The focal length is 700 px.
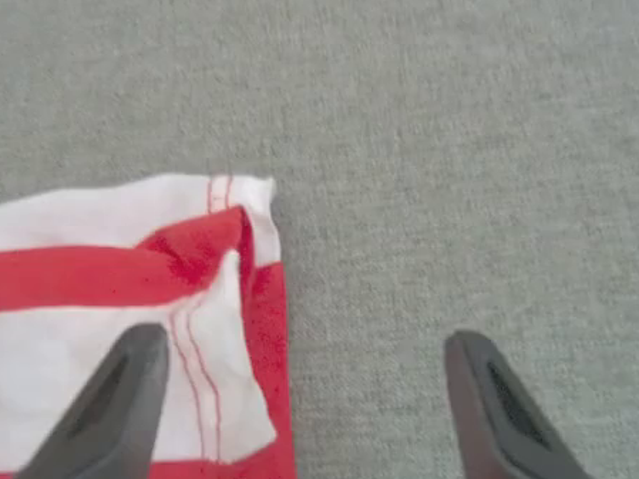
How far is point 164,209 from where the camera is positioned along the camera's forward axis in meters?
0.176

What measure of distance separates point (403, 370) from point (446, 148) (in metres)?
0.060

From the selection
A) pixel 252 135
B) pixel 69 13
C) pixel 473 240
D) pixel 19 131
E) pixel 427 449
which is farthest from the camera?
pixel 69 13

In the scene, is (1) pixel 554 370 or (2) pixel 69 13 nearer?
(1) pixel 554 370

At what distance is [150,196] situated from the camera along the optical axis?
7.09 inches

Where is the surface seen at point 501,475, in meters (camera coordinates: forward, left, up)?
(0.089, -0.023, -0.030)

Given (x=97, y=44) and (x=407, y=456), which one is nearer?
(x=407, y=456)

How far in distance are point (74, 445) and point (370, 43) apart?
15.7 cm

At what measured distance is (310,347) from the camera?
0.165 m

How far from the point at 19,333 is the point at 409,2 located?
0.144 m

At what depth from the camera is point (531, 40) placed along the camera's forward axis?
196 mm

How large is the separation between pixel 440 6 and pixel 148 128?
0.304 ft

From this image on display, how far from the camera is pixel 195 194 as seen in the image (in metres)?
0.178

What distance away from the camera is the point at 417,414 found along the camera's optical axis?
15.1 centimetres

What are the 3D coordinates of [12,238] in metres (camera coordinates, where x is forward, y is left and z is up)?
(0.182, 0.081, 0.000)

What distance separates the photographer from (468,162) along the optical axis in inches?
7.08

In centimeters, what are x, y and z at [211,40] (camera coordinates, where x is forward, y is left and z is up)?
(22.5, 3.4, 6.3)

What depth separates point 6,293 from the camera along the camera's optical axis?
17.1cm

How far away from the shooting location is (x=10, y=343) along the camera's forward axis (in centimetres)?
16.5

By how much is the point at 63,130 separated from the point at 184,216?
0.072 m

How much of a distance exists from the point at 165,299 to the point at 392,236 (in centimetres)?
5.7

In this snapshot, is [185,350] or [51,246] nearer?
[185,350]

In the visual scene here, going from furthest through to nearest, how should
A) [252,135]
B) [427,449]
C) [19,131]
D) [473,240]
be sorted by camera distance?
[19,131] > [252,135] > [473,240] > [427,449]
